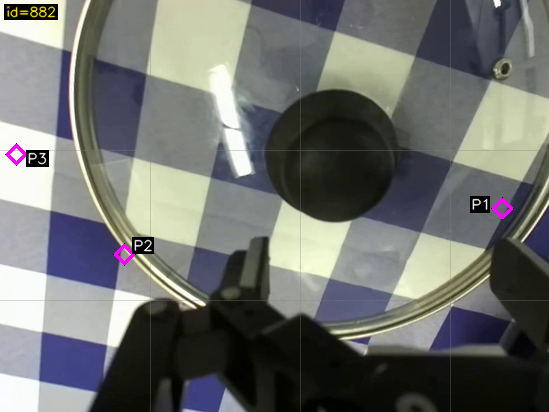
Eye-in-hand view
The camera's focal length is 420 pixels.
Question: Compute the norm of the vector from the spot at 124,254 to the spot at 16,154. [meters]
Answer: 0.075 m

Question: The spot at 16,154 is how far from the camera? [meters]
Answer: 0.225 m

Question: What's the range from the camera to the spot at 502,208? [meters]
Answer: 0.225 m

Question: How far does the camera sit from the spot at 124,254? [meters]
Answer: 0.247 m

